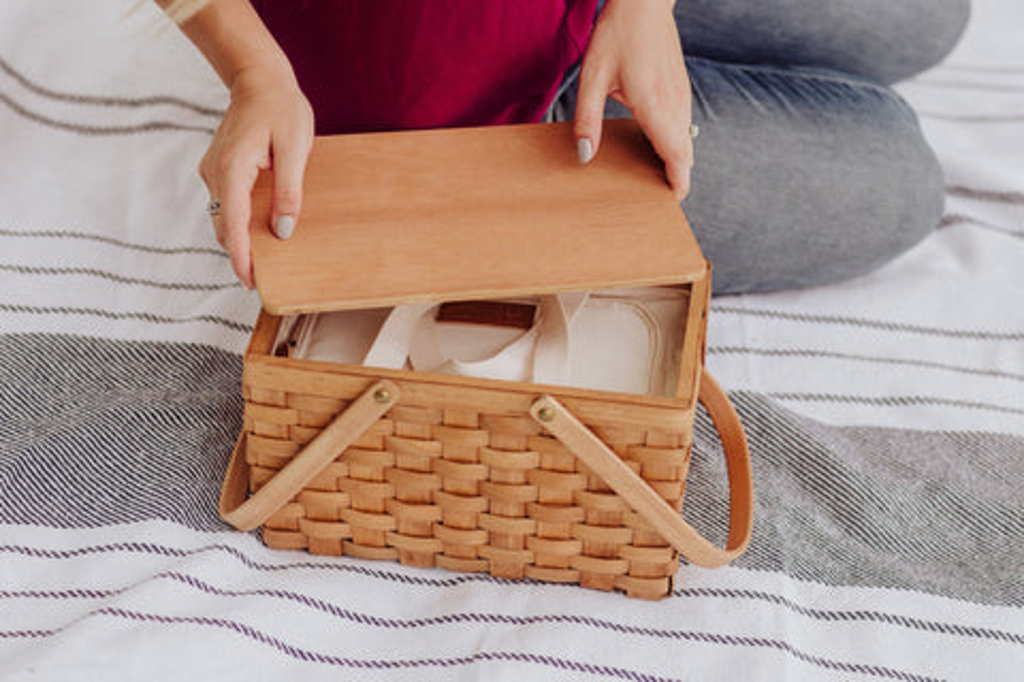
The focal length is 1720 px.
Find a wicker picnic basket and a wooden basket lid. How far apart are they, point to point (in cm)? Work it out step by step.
Wicker picnic basket: at (478, 429), depth ≈ 113.4 cm
Wooden basket lid: at (472, 218), depth ≈ 115.0 cm
Offset across the image ≈ 14.0 cm
Depth offset = 115.0 − 113.4 = 1.6 cm
Straight-line distance = √(offset across the image² + depth offset²) = √(14.0² + 1.6²) = 14.1 cm
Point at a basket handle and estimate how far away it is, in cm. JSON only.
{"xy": [649, 495], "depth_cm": 113.5}
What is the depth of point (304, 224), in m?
1.14
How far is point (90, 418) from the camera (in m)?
1.32
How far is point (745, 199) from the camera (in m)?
1.49
